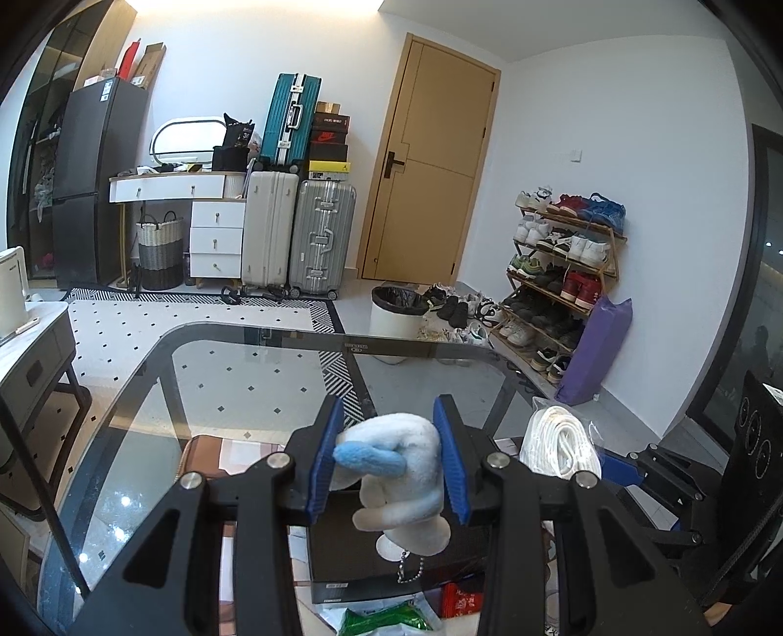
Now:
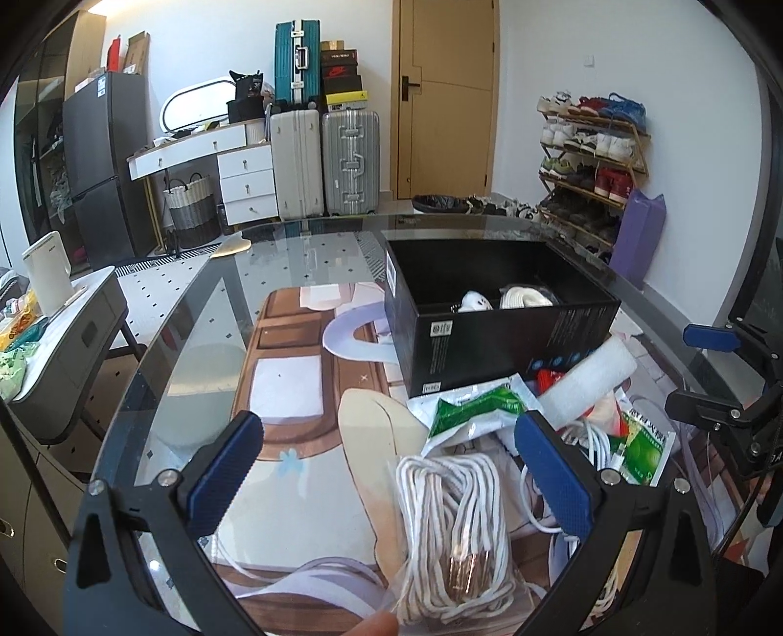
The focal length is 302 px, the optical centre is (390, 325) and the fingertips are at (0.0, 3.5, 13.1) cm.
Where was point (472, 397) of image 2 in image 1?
[377, 610]
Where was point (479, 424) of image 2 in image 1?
[383, 632]
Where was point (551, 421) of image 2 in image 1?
out of view
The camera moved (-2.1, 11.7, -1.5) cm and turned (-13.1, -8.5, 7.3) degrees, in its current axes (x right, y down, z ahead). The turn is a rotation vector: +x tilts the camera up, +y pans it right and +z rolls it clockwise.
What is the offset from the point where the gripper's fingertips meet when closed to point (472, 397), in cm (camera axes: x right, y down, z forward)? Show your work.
Match in image 1: (377, 610)
Lens distortion: too large to triangulate
Estimated depth ≈ 18.8 cm
Right of the camera ≈ 5.4 cm
Down from the camera ≈ 4.8 cm
From the fingertips = (right, down, depth) - fingertips = (5.4, 4.8, 18.8) - (0.0, 3.5, 13.1) = (5.4, 1.3, 5.7) cm
Would the fingertips close on that exact spot? no
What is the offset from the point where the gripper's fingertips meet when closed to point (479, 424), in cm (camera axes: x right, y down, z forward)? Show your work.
Match in image 1: (383, 632)
Lens distortion: too large to triangulate
Estimated depth ≈ 15.8 cm
Right of the camera ≈ 5.1 cm
Down from the camera ≈ 5.6 cm
From the fingertips = (right, down, depth) - fingertips = (5.1, 5.6, 15.8) - (0.0, 3.5, 13.1) = (5.1, 2.1, 2.7) cm
Would the fingertips close on that exact spot? no
